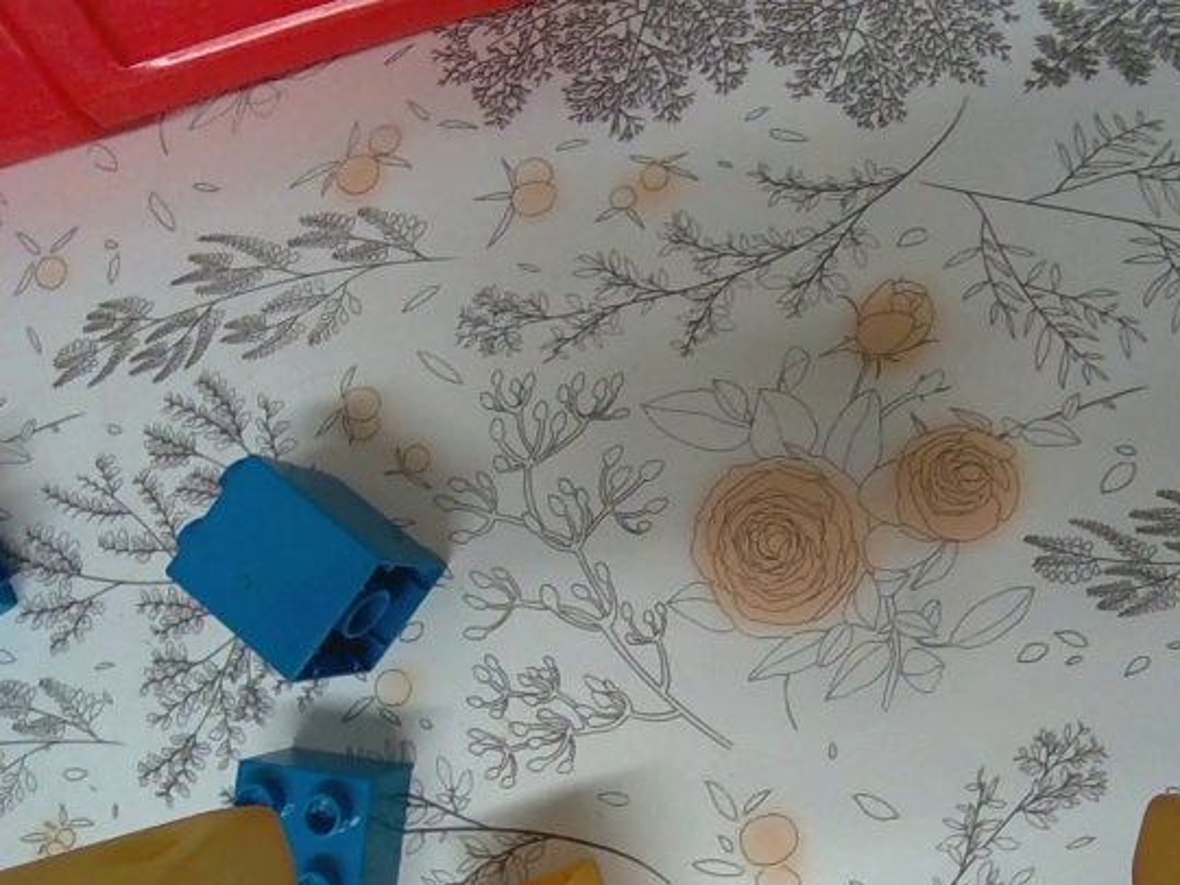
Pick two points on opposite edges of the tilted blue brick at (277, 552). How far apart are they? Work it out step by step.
Actual size ≈ 4.7 cm
Edge pixels: (213, 503), (391, 640)
Size in pixels = √((391 - 213)² + (640 - 503)²) = 225 px
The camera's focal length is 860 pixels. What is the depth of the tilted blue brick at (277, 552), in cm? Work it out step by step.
Distance from the camera = focal length × actual size / size in pixels = 860 × 4.7 / 225 = 18.0 cm
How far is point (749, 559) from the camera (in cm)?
19.3
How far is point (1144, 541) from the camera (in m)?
0.182
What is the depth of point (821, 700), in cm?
18.8
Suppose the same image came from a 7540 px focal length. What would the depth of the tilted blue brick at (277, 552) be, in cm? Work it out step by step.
Distance from the camera = focal length × actual size / size in pixels = 7540 × 4.7 / 225 = 157.5 cm
